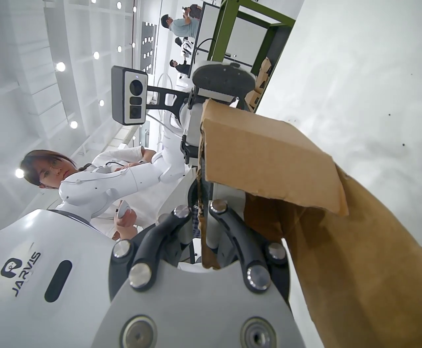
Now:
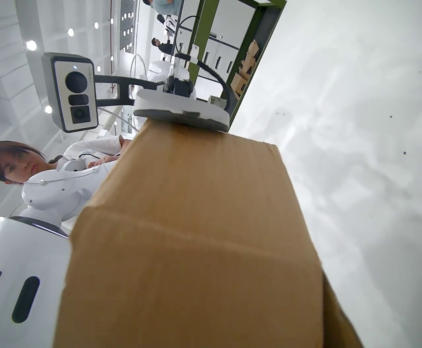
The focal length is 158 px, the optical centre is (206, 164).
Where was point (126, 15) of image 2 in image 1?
[146, 39]
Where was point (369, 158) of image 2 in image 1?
[372, 151]
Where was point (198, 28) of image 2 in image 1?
[215, 49]
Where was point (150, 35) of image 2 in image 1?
[168, 57]
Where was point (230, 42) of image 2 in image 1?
[243, 60]
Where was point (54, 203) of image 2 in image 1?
[86, 201]
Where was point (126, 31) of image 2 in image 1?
[146, 54]
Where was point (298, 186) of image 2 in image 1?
hidden
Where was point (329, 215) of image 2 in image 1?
hidden
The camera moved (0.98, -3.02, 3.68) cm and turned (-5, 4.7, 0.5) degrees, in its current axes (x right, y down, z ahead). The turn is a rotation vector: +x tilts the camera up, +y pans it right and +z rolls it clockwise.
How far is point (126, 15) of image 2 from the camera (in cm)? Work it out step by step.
Match in image 1: (146, 39)
Lens distortion: too large to triangulate
Depth by eye ≈ 473.4 cm
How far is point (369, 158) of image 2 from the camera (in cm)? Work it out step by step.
Match in image 1: (372, 151)
Lens distortion: too large to triangulate
Depth by eye ≈ 18.3 cm
